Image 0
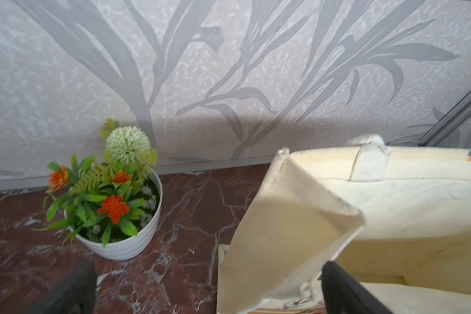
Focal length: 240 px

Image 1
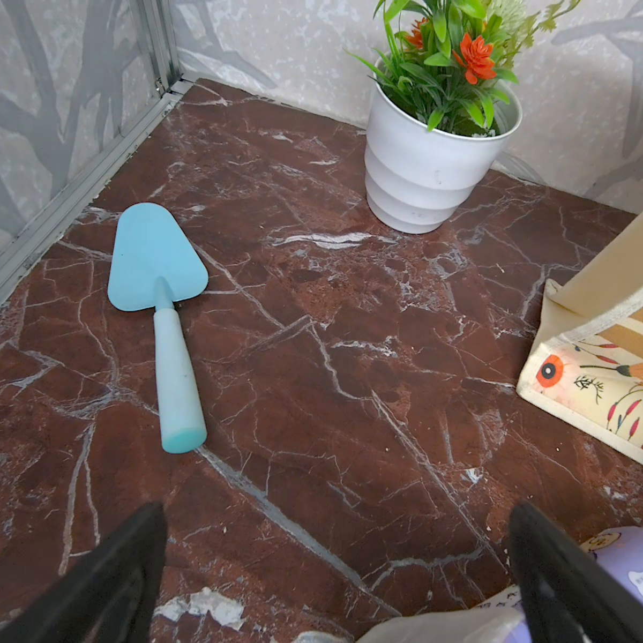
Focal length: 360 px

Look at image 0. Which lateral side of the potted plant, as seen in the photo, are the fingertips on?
Right.
